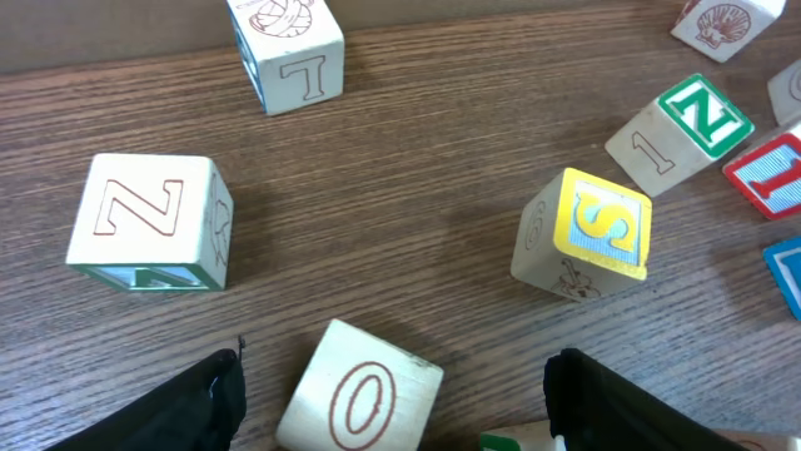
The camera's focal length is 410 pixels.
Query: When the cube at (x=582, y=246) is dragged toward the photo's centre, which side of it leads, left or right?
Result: left
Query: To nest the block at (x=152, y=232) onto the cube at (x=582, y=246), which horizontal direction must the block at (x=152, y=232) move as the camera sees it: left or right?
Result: right
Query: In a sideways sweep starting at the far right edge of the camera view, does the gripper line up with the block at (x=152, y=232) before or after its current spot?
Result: after
